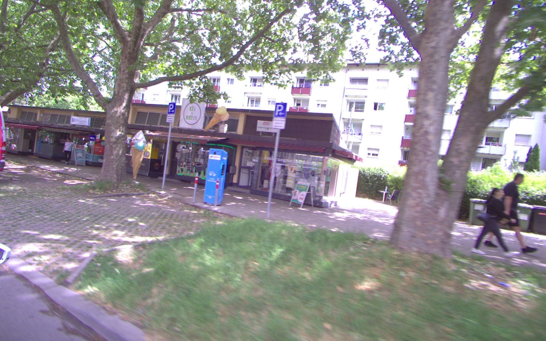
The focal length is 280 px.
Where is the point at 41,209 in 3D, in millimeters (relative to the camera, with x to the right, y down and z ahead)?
(-5295, 695, 6392)

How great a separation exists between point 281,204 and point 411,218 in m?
6.97

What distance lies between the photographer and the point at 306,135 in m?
13.1

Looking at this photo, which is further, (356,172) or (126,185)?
(356,172)

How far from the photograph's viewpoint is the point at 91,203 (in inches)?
302

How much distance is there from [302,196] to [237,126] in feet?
18.8

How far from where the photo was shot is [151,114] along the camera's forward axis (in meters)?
17.0

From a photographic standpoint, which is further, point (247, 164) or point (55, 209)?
point (247, 164)

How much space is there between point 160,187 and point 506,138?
3458 cm

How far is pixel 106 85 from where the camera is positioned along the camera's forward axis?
25082 millimetres

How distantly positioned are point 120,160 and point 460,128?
10.3m

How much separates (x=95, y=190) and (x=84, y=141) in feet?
57.1

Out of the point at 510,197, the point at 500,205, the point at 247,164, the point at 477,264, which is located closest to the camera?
the point at 477,264

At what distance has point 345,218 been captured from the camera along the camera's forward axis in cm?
977

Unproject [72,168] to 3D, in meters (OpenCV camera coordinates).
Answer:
(-12.38, -0.56, 17.24)

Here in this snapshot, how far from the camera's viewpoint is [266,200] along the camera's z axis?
38.9 feet

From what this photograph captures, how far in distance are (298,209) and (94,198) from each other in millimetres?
6688

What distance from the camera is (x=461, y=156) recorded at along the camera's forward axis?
4502mm

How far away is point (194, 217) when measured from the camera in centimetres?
762

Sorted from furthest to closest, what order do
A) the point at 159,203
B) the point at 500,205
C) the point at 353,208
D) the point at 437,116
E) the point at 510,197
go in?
the point at 353,208, the point at 159,203, the point at 510,197, the point at 500,205, the point at 437,116

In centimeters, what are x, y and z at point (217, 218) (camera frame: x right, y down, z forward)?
(-153, 106, 762)

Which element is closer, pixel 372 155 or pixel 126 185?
pixel 126 185

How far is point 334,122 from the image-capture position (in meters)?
12.9
